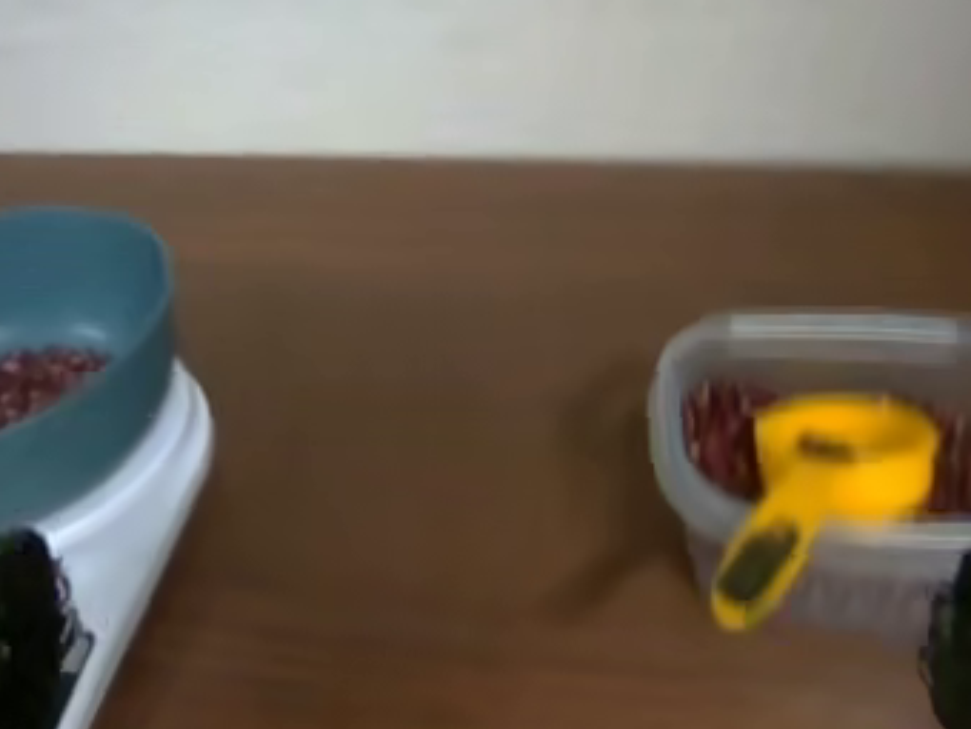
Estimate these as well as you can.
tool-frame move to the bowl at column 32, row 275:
Left by 0.230 m / down by 0.126 m / forward by 0.322 m
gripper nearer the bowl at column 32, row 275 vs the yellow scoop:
The yellow scoop
